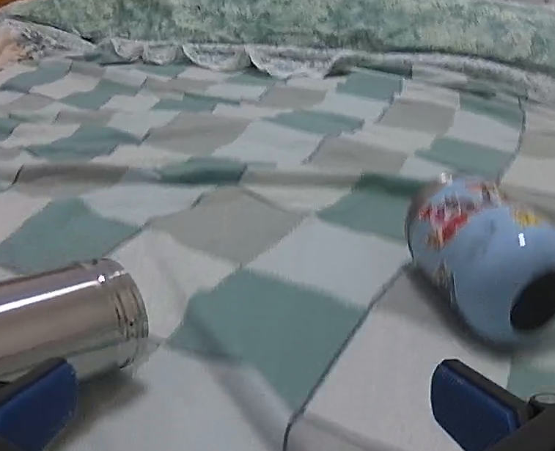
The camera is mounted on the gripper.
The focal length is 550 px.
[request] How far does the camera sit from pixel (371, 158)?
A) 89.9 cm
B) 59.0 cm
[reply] B)
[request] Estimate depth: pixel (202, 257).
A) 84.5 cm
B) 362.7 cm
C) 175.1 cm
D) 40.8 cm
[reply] D)
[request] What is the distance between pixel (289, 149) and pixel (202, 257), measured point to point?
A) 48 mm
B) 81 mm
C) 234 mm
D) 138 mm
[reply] C)
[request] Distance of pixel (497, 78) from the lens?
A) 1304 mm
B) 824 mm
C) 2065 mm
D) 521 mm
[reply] B)
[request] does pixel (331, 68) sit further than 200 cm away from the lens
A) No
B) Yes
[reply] A)
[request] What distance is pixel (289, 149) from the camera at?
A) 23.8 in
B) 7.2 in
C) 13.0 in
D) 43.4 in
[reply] A)
